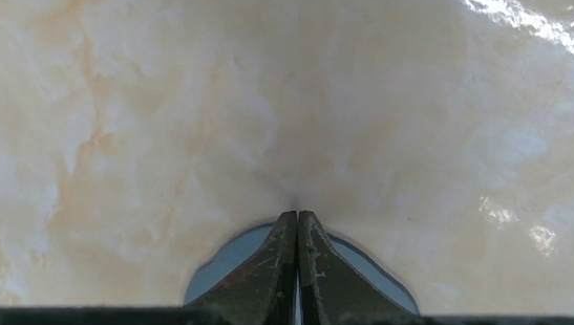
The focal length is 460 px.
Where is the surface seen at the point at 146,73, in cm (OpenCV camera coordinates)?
(-4.6, -3.0, 15.3)

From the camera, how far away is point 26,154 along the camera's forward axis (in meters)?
0.175

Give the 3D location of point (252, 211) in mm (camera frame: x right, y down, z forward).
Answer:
(-12, 17, 159)

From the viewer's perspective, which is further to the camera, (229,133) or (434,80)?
(229,133)

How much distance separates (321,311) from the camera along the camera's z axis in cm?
7.3

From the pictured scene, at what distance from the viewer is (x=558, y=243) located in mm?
137

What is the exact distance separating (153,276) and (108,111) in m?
0.065

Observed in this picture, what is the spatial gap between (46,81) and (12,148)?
0.107ft

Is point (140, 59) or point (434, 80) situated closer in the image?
point (434, 80)

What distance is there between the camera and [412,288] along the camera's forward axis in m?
0.153

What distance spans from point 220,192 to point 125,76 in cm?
5.1

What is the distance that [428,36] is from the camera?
12.8cm

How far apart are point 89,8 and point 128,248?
0.087 meters

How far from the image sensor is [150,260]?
176 mm

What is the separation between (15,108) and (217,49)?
0.271 ft

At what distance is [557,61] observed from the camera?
12.2 centimetres

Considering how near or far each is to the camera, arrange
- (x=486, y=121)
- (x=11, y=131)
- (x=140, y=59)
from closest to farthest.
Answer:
(x=486, y=121) → (x=140, y=59) → (x=11, y=131)

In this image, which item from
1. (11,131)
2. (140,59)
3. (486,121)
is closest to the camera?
(486,121)

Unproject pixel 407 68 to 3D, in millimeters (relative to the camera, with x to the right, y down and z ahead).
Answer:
(36, -28, 132)

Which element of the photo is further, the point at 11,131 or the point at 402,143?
the point at 11,131

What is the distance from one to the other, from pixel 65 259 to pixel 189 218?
60mm

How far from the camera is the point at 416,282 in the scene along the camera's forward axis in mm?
152

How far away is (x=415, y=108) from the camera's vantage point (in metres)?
0.135
